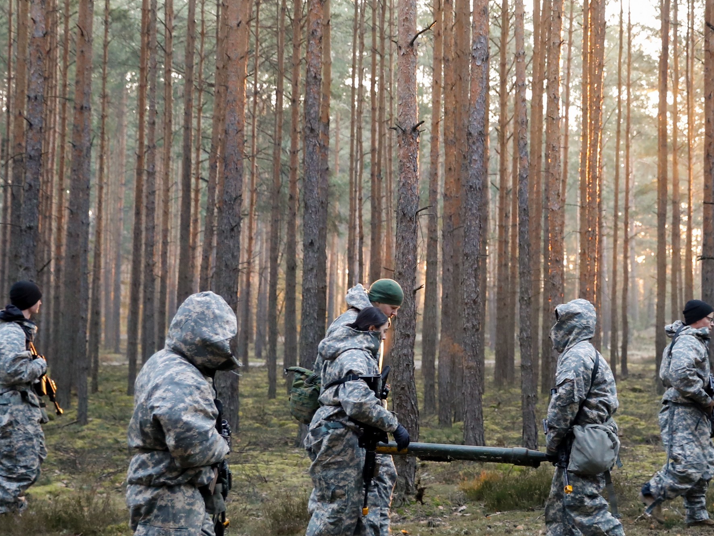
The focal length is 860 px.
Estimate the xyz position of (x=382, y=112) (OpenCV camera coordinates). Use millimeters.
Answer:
(746, -4390, 24690)

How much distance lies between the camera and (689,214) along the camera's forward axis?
24.8 metres

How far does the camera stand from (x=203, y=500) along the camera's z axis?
14.9 feet

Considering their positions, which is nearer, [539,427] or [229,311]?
[229,311]

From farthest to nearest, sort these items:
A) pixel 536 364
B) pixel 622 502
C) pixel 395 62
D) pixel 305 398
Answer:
pixel 395 62 > pixel 536 364 > pixel 622 502 > pixel 305 398

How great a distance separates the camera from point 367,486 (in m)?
6.48

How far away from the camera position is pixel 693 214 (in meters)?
42.9

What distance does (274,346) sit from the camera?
82.3 ft

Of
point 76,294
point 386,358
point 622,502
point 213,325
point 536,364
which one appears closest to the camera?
point 213,325

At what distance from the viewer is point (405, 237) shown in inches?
415

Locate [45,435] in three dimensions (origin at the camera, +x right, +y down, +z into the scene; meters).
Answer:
(-5.72, 3.11, 16.38)

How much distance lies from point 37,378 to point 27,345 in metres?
0.35

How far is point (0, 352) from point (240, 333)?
77.1 ft

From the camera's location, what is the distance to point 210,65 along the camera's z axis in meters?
31.0

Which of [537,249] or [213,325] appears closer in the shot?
[213,325]

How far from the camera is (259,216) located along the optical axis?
39.1 m

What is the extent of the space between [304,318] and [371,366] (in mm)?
8854

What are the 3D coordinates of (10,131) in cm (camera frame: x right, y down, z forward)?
(-931, -365, 2461)

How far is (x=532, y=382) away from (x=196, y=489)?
986cm

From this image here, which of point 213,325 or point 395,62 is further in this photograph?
point 395,62

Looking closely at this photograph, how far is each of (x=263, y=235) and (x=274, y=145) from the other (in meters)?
25.2

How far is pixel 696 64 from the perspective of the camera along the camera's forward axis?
3079cm

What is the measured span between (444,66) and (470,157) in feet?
20.9
